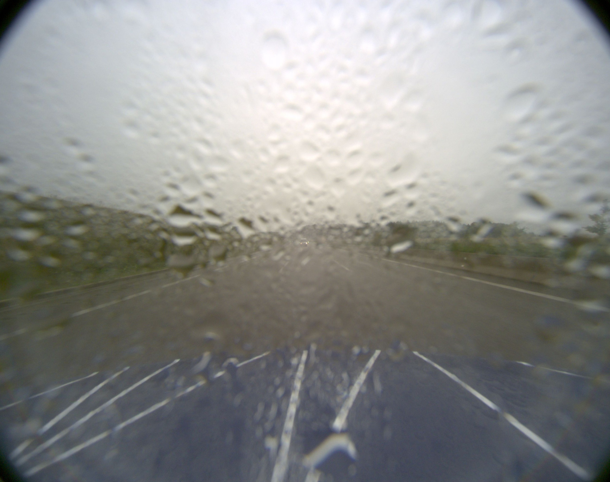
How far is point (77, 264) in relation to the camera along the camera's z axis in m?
11.2

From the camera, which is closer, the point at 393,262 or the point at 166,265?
the point at 393,262

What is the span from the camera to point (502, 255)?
26.5 feet

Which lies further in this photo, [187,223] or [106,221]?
[187,223]

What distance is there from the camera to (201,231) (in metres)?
31.8

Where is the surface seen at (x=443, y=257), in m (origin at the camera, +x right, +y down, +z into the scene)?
(7.14, 0.71, 11.14)

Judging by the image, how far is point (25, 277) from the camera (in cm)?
895

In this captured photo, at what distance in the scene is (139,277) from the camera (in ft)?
36.2

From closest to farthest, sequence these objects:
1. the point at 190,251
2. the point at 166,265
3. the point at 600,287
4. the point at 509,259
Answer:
the point at 600,287 → the point at 509,259 → the point at 166,265 → the point at 190,251

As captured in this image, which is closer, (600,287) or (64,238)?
(600,287)

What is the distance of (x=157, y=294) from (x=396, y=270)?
10.6 meters

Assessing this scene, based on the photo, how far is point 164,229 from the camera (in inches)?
904

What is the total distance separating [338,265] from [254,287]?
23.7 ft

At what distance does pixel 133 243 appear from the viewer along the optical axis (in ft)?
53.6

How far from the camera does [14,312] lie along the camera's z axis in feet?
19.1

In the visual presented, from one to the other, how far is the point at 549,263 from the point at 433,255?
18.8ft

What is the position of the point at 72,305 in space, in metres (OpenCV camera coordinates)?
(-6.89, 1.83, 6.32)

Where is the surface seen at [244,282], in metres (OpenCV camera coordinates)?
(-2.58, 1.63, 8.95)

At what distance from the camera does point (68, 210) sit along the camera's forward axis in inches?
599

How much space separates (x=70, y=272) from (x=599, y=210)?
46999 millimetres

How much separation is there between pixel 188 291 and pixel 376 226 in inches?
283

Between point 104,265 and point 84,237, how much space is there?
122 inches

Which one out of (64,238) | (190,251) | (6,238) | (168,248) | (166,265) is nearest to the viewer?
(6,238)
